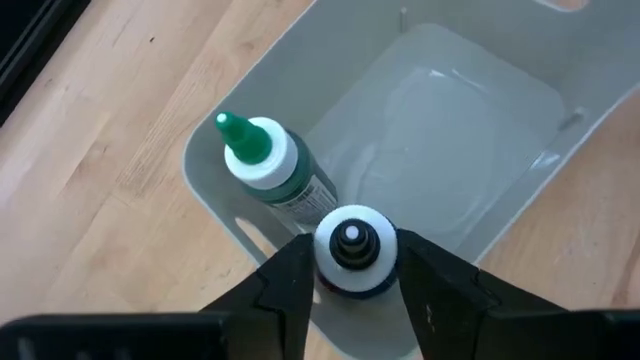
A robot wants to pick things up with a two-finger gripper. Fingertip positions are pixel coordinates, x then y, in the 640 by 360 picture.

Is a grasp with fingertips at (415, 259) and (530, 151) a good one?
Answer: No

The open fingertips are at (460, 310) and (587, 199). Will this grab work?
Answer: No

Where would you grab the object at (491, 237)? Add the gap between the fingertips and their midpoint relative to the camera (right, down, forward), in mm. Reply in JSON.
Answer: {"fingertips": [[498, 190], [538, 226]], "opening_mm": 26, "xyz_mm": [104, 13, 170]}

